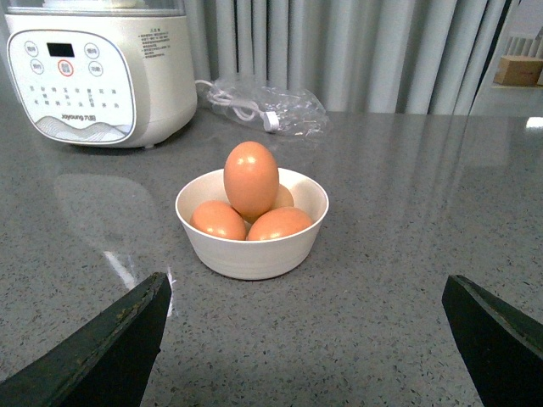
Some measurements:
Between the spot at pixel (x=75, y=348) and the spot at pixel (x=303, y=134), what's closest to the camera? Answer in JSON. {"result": "spot at pixel (x=75, y=348)"}
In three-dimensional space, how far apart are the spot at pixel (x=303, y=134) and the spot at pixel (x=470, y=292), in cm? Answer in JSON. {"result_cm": 46.8}
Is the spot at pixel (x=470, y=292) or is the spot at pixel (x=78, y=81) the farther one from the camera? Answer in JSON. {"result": "spot at pixel (x=78, y=81)"}
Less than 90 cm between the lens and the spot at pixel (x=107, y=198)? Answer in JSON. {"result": true}
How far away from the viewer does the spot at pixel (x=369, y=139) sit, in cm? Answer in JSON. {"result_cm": 52.8}
